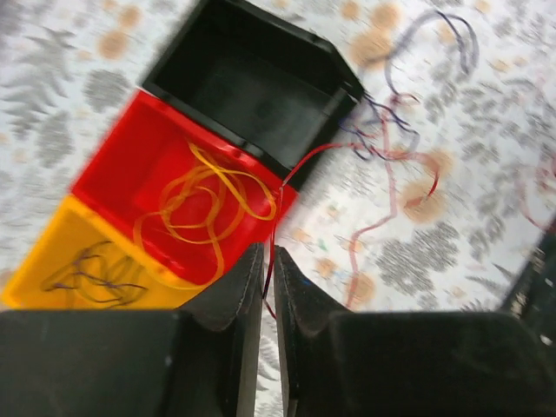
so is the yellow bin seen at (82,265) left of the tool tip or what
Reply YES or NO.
YES.
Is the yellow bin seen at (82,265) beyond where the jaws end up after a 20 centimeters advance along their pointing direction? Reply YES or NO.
NO.
